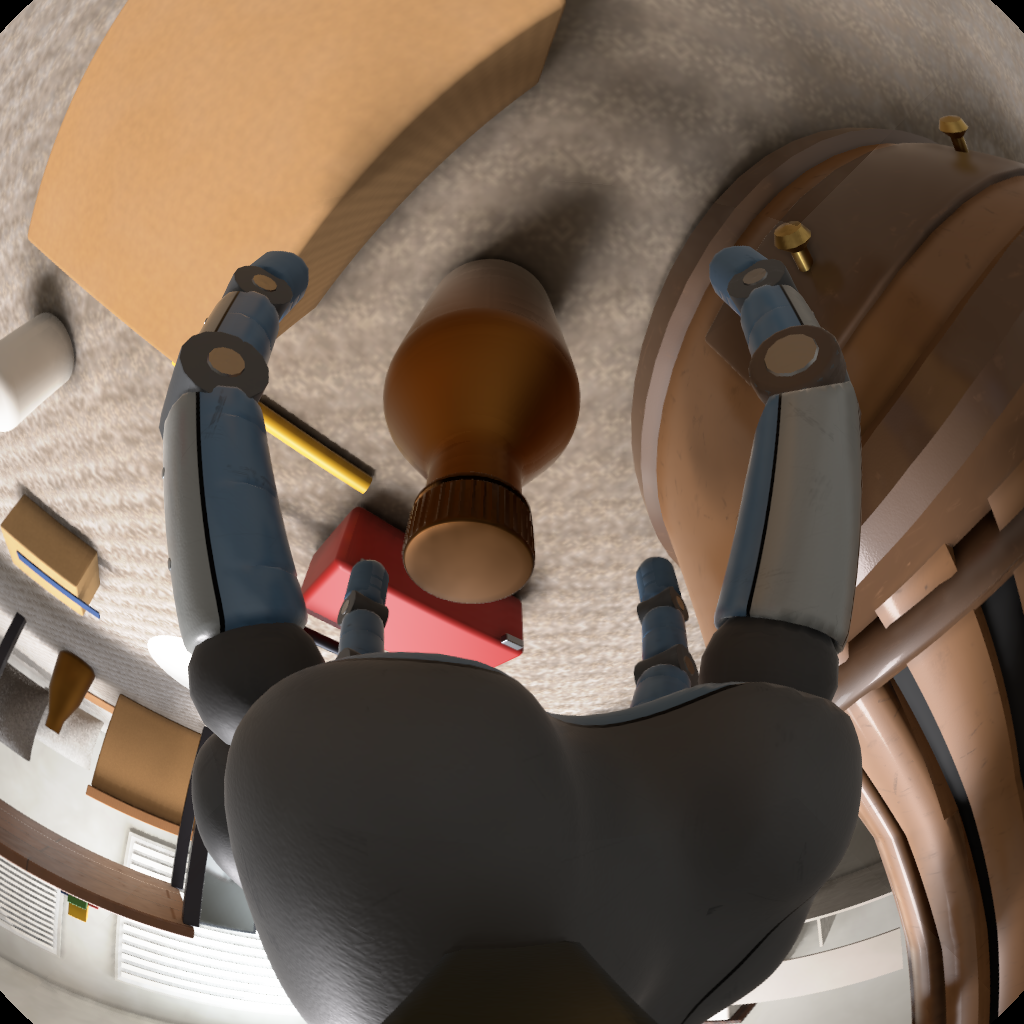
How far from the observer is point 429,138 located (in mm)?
151

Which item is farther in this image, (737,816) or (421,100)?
(421,100)

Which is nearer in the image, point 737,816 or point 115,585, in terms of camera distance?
point 737,816

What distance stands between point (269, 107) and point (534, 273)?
0.234 m

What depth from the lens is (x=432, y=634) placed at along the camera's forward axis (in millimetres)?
482

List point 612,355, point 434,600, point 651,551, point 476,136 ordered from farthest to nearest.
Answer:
1. point 651,551
2. point 434,600
3. point 612,355
4. point 476,136

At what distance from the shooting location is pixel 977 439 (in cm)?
7.2

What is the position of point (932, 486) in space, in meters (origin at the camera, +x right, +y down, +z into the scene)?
(0.135, -0.008, 0.087)

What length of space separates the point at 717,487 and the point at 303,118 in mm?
279

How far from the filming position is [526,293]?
218mm

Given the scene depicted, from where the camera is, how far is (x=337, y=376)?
351mm

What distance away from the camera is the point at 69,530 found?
1.589ft

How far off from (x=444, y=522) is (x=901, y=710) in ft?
0.810

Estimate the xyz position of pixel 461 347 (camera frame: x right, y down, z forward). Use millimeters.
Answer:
(-21, -67, 163)

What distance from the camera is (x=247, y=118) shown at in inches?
3.76

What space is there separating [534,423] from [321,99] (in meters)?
0.168

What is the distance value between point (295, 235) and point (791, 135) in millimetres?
375

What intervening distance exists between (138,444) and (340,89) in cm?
50.1

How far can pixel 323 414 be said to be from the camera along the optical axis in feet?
1.240

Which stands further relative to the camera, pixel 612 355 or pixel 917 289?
pixel 612 355

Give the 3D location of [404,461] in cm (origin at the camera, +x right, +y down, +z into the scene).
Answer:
(-11.0, -5.2, 42.1)

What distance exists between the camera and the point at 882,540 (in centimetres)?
10.5

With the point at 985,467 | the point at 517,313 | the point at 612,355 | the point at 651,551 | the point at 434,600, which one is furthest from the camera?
the point at 651,551
